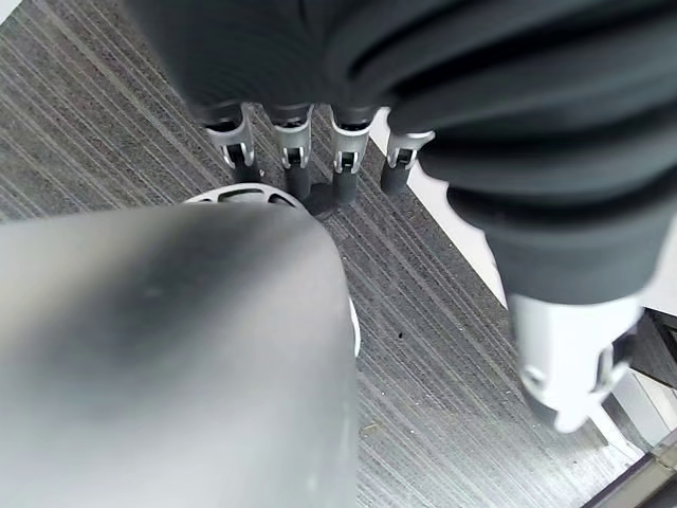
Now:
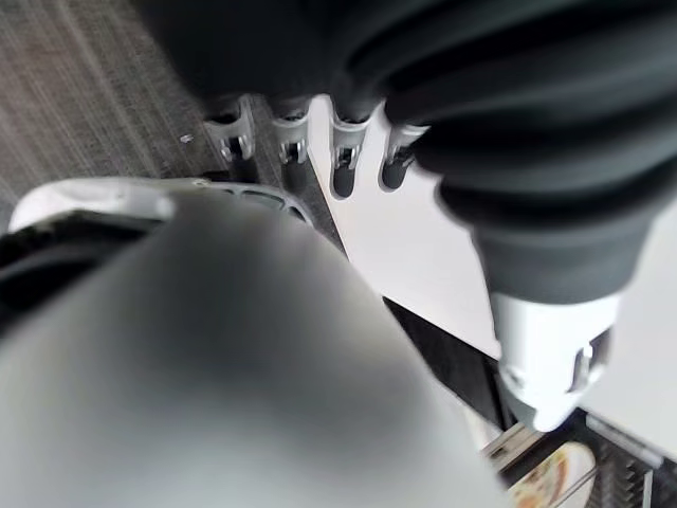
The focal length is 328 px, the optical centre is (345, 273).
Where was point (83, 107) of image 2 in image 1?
[178, 174]
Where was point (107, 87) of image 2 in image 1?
[190, 150]
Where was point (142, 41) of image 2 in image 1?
hidden
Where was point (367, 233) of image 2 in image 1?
hidden
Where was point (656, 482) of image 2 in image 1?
out of view
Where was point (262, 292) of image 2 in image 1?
moved
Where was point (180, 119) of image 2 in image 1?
hidden
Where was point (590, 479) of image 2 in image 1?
out of view
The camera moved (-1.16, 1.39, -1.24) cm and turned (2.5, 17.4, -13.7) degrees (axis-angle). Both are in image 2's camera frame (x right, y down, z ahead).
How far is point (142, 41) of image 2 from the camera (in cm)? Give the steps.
Match in image 1: hidden, so can't triangulate
Estimated depth: about 49.9 cm
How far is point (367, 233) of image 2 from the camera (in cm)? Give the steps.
Match in image 1: hidden, so can't triangulate
Estimated depth: about 56.8 cm
